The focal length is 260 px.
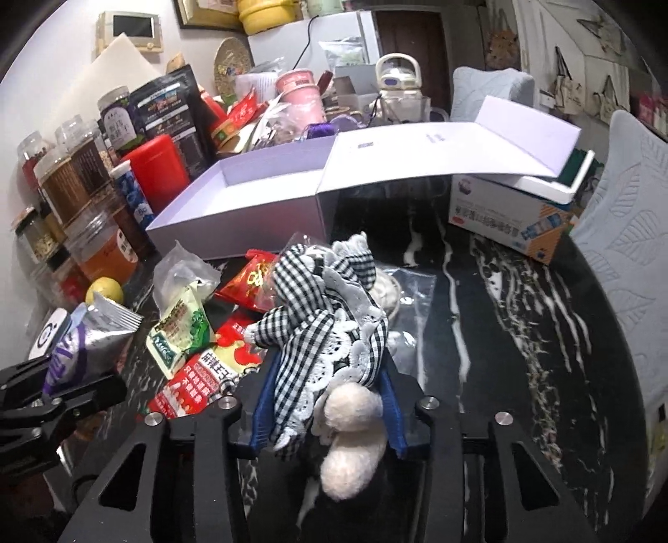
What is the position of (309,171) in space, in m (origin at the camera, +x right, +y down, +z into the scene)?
(-0.032, -0.184, 0.392)

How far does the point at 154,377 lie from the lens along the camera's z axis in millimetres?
173

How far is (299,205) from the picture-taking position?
0.215 meters

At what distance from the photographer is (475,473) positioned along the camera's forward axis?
0.308 feet

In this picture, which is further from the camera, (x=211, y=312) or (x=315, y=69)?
(x=315, y=69)

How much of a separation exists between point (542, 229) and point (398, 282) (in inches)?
5.71

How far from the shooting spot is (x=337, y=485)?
0.243 feet

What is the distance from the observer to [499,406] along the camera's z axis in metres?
0.116

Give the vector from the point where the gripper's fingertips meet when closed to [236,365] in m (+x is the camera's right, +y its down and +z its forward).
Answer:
(-0.064, 0.019, 0.032)

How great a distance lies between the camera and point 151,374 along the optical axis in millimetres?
175

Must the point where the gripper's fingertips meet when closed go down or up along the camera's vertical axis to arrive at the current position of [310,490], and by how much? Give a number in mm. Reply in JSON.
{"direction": "down", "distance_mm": 75}

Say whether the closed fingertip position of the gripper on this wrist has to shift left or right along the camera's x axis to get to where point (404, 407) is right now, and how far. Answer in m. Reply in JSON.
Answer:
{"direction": "right", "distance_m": 0.024}

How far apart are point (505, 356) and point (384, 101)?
16.05 inches

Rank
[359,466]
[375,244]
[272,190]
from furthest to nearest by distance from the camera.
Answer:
[272,190]
[375,244]
[359,466]

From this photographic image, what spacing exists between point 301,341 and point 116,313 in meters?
0.113

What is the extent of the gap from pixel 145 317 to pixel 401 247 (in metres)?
0.277

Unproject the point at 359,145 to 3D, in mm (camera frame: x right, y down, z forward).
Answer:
(36, -166, 273)

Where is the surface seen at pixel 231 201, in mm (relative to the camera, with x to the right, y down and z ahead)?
(-153, -130, 370)

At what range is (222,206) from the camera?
36.6 cm

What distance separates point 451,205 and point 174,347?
0.284 m

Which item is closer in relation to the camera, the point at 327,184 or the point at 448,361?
the point at 448,361

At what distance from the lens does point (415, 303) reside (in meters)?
0.184

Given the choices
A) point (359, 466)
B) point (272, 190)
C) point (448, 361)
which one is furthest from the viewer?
point (272, 190)

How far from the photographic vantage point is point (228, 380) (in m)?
0.148

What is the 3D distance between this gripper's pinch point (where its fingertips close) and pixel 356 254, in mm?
54

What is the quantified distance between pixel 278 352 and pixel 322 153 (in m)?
0.357

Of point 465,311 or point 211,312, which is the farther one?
point 211,312
